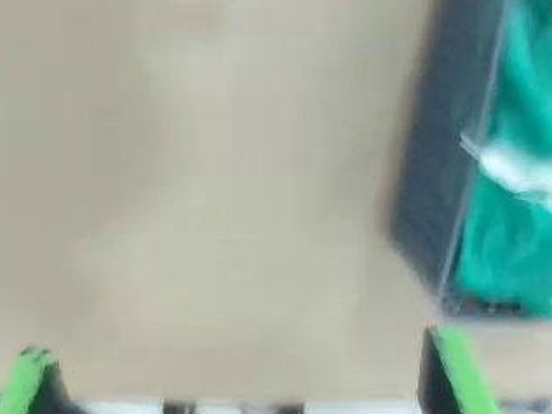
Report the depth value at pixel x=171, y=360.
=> Roughly 58.3 cm from the viewpoint.
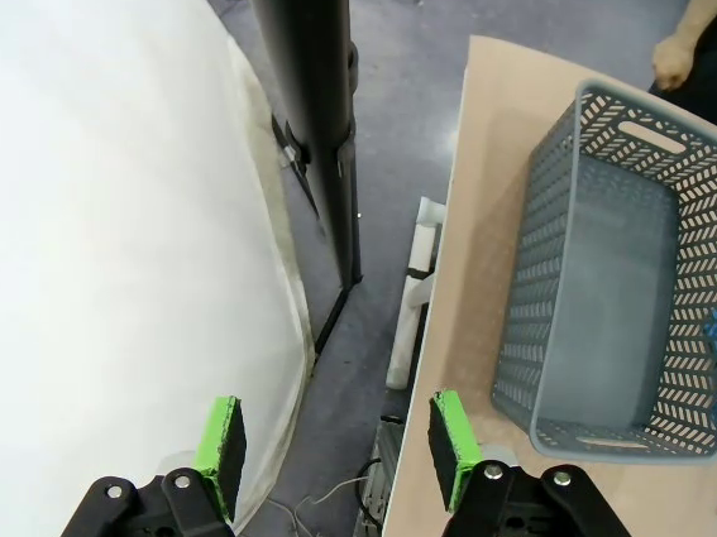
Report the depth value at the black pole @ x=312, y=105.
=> Roughly 15.5 cm from the viewpoint.
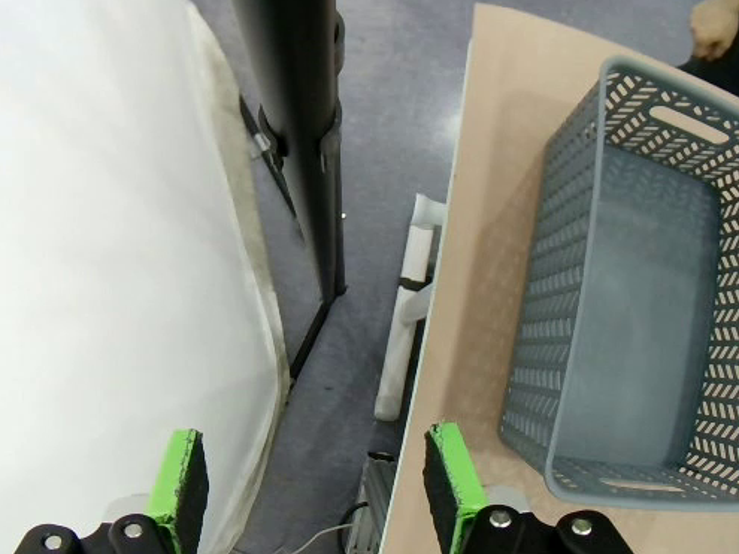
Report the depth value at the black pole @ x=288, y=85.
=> Roughly 15.4 cm from the viewpoint.
